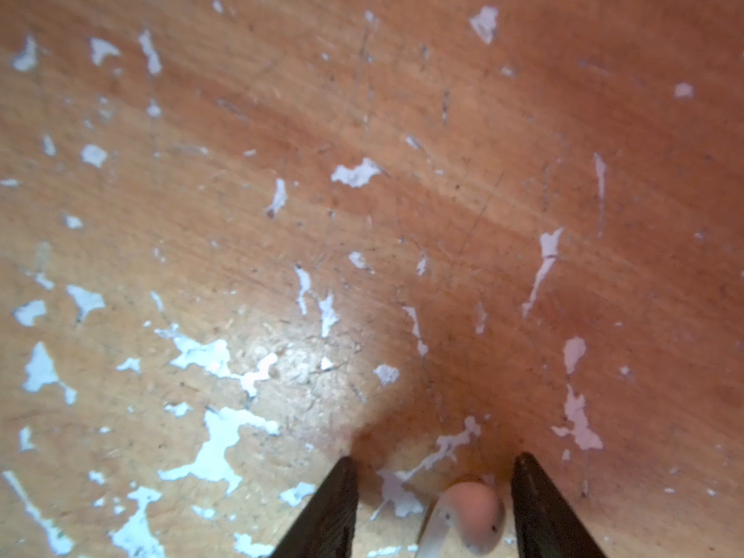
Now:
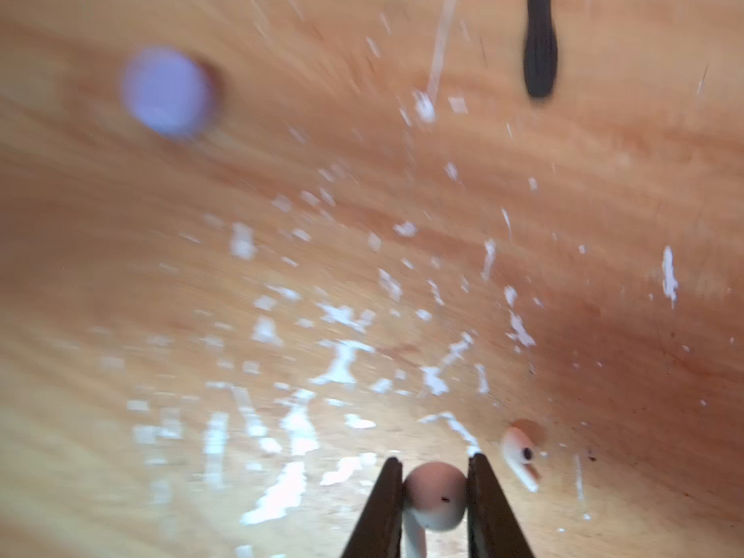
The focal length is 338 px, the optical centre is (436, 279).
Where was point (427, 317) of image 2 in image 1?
[396, 380]
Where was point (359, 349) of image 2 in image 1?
[254, 429]
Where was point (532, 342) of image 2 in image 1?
[600, 445]
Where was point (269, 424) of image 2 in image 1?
[87, 540]
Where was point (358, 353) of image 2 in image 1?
[252, 435]
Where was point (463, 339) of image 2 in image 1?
[466, 429]
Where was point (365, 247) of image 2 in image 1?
[260, 213]
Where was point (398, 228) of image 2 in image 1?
[341, 172]
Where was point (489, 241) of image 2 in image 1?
[549, 232]
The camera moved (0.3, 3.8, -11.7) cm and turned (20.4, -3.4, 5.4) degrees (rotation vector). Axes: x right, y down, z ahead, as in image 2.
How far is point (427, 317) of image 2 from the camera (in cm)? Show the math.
Match in image 1: (396, 380)
Lens distortion: small
Without the rotation = (396, 380) rotated by (-20.4, 3.4, -5.4) degrees = (428, 536)
Disparity in y = 536 − 317 = 219 px
Pixels from centre = 536 − 279 = 257 px
Depth = (focal length × move down − pixels from centre × move ahead) ÷ disparity = (338 × 3.8 − 257 × (-11.7)) ÷ 219 = (1284.4 − (-3006.9)) ÷ 219 = 4291.3 ÷ 219 = 19.6 cm
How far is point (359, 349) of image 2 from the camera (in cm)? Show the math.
Match in image 1: (254, 429)
Lens distortion: small, but non-square pixels can throw off triangulation
Depth ≈ 19.5 cm
